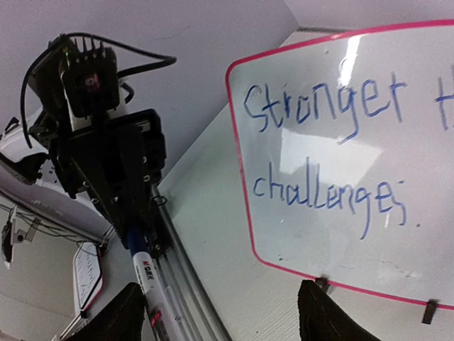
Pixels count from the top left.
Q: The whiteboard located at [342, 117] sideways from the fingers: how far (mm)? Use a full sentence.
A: For the fingers to line up with the whiteboard located at [342, 117], the hand should shift 120 millimetres to the right.
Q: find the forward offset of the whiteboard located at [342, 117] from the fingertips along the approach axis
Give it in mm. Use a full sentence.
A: The approach-axis offset between the TCP and the whiteboard located at [342, 117] is 161 millimetres.
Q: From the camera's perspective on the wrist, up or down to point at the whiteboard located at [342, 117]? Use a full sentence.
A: In the wrist camera image, pointing straight at the whiteboard located at [342, 117] requires the gripper to move up.
